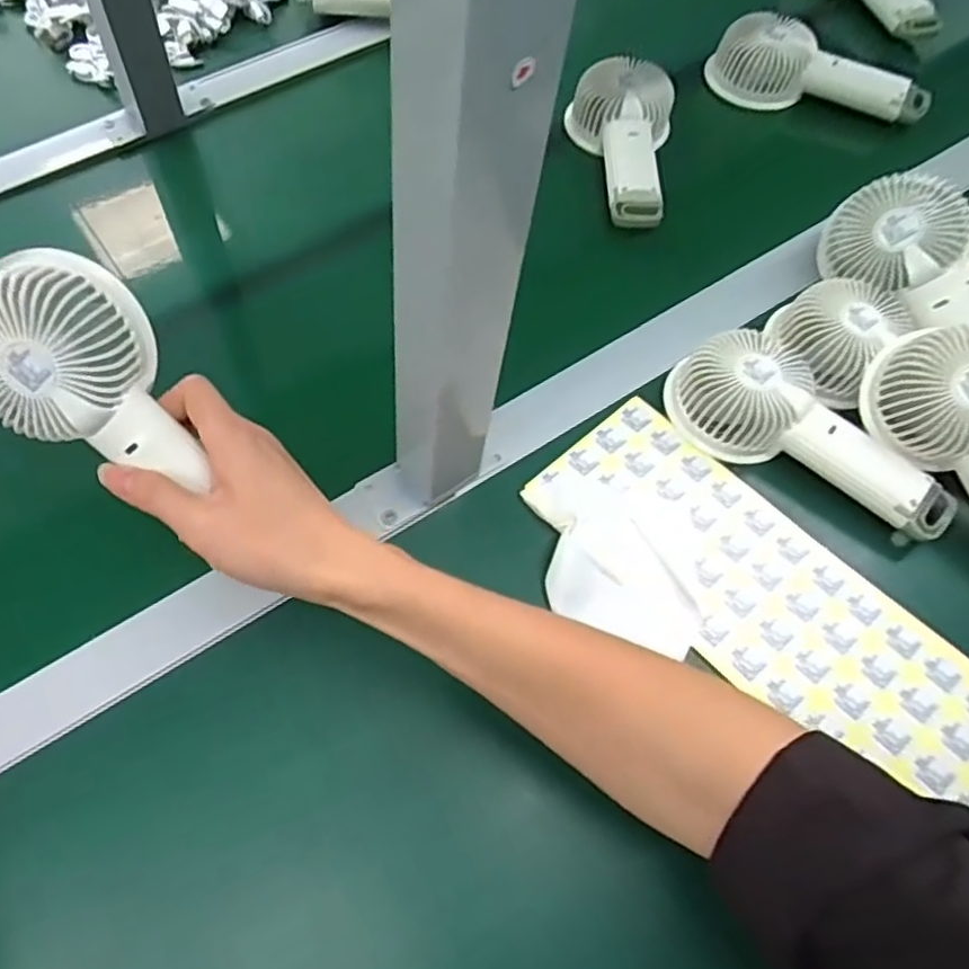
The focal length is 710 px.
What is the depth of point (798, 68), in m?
0.614
